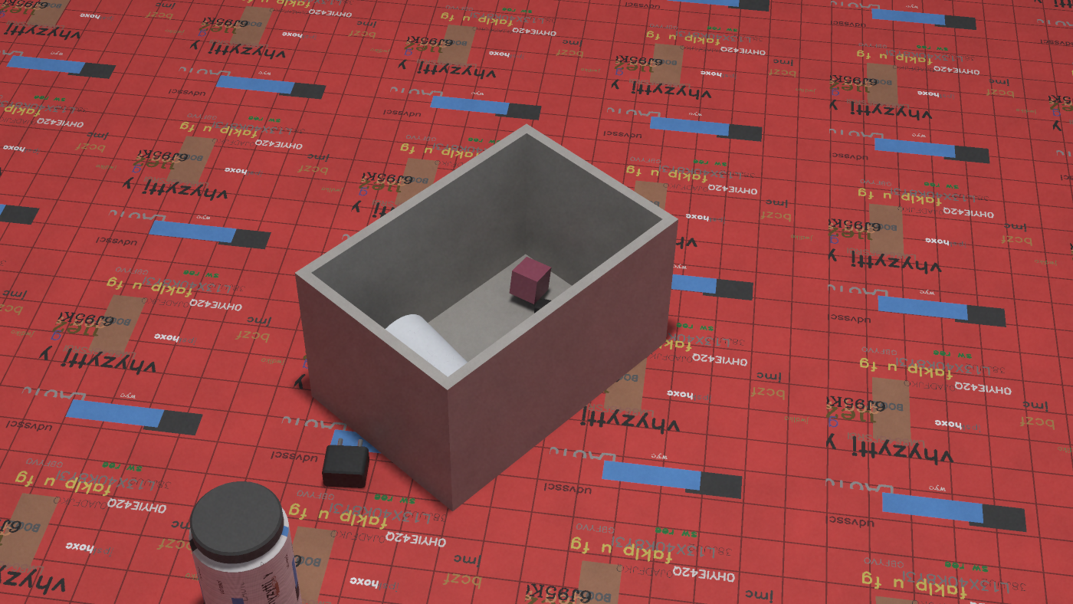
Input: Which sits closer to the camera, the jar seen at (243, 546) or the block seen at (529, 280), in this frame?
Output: Going with the jar.
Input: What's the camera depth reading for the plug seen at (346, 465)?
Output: Looks like 4.8 ft.
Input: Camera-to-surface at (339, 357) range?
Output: 4.7 ft.
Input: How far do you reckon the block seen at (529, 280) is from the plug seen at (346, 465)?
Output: About 0.9 ft apart.
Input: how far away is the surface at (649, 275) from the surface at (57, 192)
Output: Just about 2.3 ft.
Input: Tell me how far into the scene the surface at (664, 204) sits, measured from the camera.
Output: Close to 5.7 ft.
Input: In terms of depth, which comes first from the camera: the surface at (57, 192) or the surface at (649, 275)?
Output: The surface at (649, 275) is closer to the camera.
